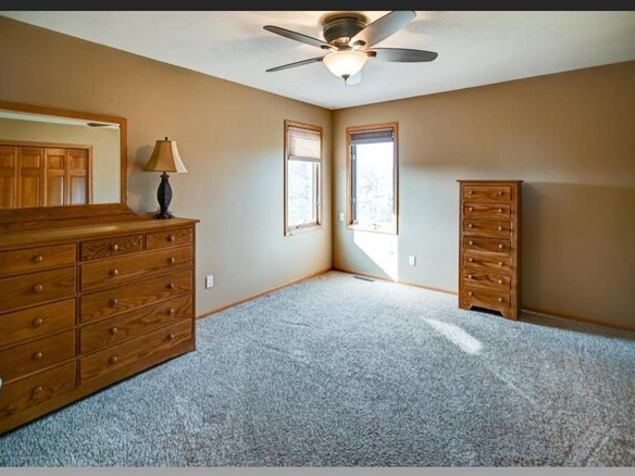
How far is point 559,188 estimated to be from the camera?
3678mm

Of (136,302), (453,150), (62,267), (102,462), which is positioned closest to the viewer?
(102,462)

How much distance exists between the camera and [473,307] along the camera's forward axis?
3.93 metres

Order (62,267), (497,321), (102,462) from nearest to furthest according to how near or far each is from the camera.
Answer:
1. (102,462)
2. (62,267)
3. (497,321)

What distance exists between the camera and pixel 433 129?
447 centimetres

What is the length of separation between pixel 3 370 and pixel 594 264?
4.42m

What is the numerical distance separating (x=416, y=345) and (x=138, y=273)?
2.13 m

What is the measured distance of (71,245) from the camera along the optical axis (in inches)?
83.7

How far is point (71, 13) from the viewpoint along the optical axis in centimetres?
228

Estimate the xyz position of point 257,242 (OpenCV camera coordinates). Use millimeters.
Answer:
(-677, 54, 4280)

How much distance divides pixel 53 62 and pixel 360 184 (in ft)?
12.0

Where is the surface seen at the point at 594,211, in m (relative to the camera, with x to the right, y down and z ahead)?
(2.49, -0.24, 3.51)

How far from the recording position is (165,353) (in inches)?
106

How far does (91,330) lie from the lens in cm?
225

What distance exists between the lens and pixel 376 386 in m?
2.41

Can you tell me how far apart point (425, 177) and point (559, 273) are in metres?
1.71

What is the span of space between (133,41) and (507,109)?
3.46 m

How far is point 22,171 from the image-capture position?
2363 millimetres

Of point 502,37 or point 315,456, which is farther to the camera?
point 502,37

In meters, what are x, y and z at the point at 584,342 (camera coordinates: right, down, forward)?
(2.13, 0.84, 3.11)

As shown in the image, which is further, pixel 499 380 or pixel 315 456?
pixel 499 380

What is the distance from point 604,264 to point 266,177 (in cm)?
339

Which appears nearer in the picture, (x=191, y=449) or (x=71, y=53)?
(x=191, y=449)
